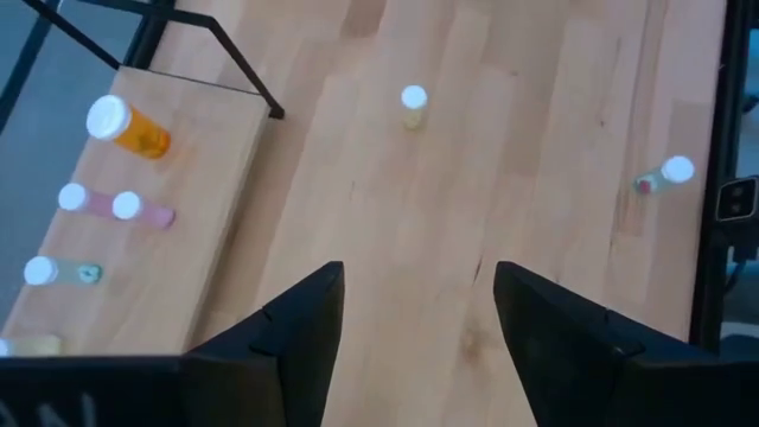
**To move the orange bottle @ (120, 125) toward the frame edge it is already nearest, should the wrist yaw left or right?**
right

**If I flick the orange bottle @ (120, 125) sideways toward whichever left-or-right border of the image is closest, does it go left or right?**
left

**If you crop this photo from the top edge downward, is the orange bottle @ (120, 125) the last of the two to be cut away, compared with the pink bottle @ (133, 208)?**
no

